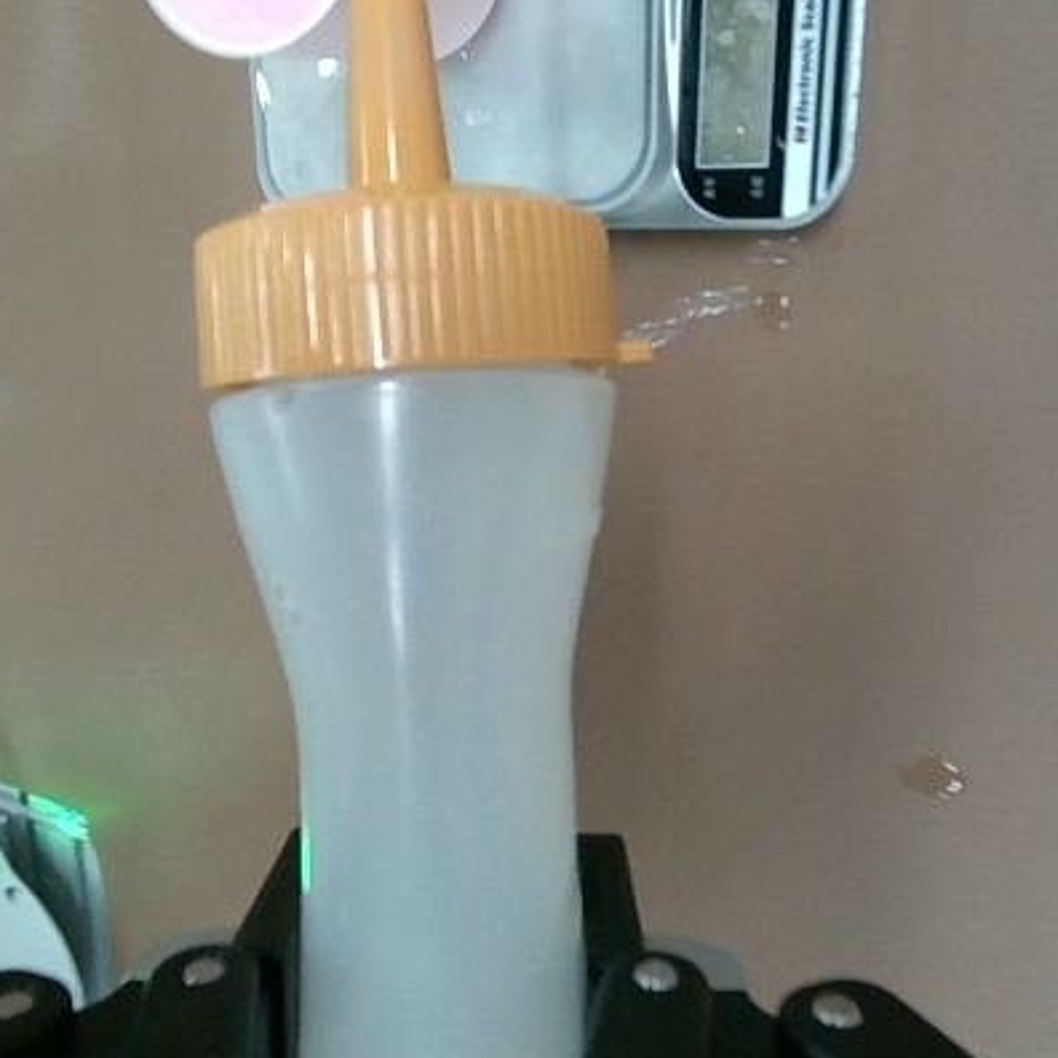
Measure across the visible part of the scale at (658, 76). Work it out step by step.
Actual span ≈ 11.7 cm
Edge pixels: (463, 49), (861, 49)
Apparent span = 861 - 463 = 398 px
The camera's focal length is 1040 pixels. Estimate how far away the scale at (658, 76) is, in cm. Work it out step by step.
Depth = focal length × actual span / apparent span = 1040 × 11.7 / 398 = 30.6 cm
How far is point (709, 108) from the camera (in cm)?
30.4
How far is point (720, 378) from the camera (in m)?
0.34
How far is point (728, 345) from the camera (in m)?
0.34
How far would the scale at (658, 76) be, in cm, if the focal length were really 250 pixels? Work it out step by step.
Depth = focal length × actual span / apparent span = 250 × 11.7 / 398 = 7.3 cm
